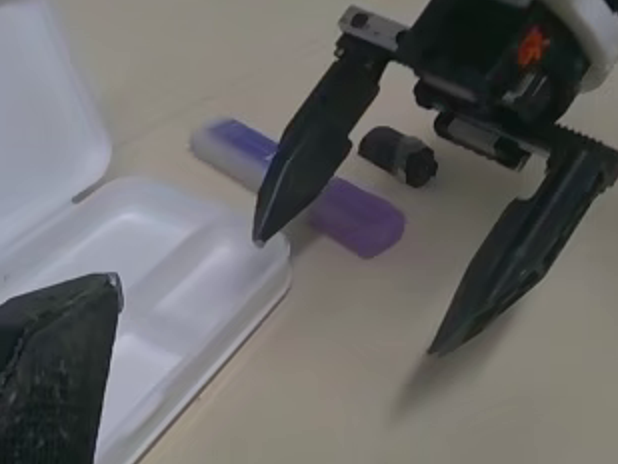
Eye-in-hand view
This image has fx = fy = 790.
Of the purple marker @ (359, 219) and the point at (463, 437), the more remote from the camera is the purple marker @ (359, 219).
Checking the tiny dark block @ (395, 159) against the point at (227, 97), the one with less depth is the tiny dark block @ (395, 159).
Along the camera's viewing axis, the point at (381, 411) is 25.4 centimetres out.
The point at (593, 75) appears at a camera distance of 26.0 centimetres.
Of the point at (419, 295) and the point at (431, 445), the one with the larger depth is the point at (419, 295).
